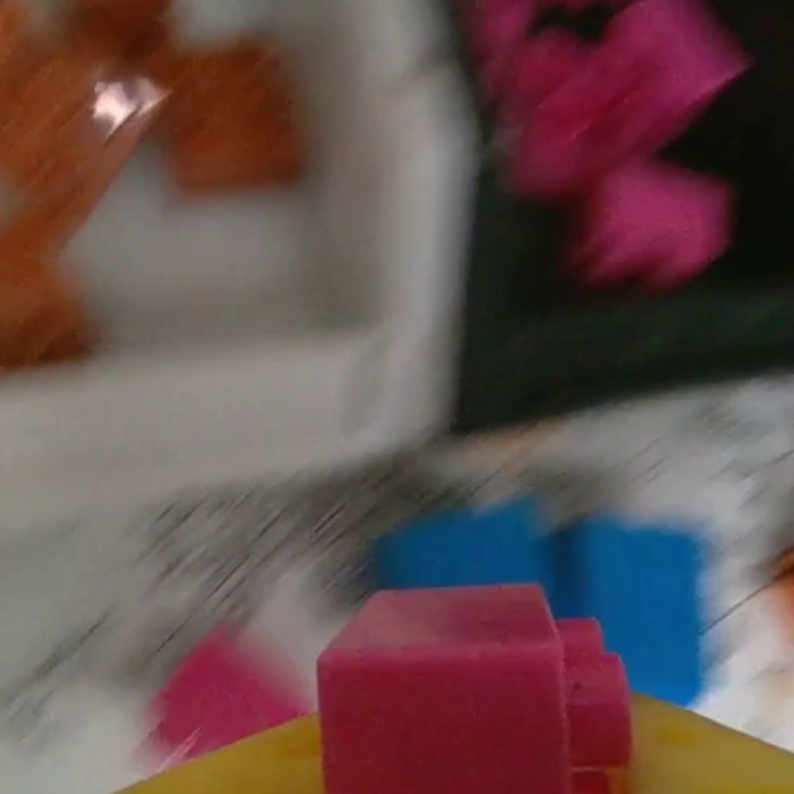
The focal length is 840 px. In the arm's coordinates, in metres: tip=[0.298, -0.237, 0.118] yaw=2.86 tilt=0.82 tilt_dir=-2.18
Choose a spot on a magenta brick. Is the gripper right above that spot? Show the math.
Magenta brick: pixel (448, 734)
Spot straight below the gripper: (337, 725)
Offset right in the picture ≈ -0.014 m, ignoring height (the point only appears right of the landing spot because of the viewpoint)
Offset up in the picture ≈ 0.002 m
Picture right, in the arm's axes = (cos(yaw), sin(yaw)) = (cos(2.86), sin(2.86)) = (-0.961, 0.278)
Picture up, in the arm's axes = (-sin(yaw), cos(yaw)) = (-0.278, -0.961)
Move = offset right * picture right + offset up * picture up = -0.014 * (-0.961, 0.278) + 0.002 * (-0.278, -0.961) = (0.013, -0.006) m
New position = tip + move = (0.298, -0.237) + (0.013, -0.006) = (0.311, -0.243) m
Distance to move = sqrt(0.013^2 + (-0.006)^2) = 0.014 m
Lined up (within 0.02 m)? 0.014 < 0.02, so yes
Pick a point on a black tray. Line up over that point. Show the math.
Black tray: pixel (637, 338)
Spot straight below the gripper: (337, 725)
Offset right in the picture ≈ 0.056 m
Offset up in the picture ≈ 0.082 m
Picture right, in the arm's axes = (cos(yaw), sin(yaw)) = (cos(2.86), sin(2.86)) = (-0.961, 0.278)
Picture up, in the arm's axes = (-sin(yaw), cos(yaw)) = (-0.278, -0.961)
Move = offset right * picture right + offset up * picture up = 0.056 * (-0.961, 0.278) + 0.082 * (-0.278, -0.961) = (-0.077, -0.063) m
New position = tip + move = (0.298, -0.237) + (-0.077, -0.063) = (0.221, -0.300) m
Distance to move = sqrt((-0.077)^2 + (-0.063)^2) = 0.099 m
Lined up before the move (within 0.02 m)? 0.099 >= 0.02, so no
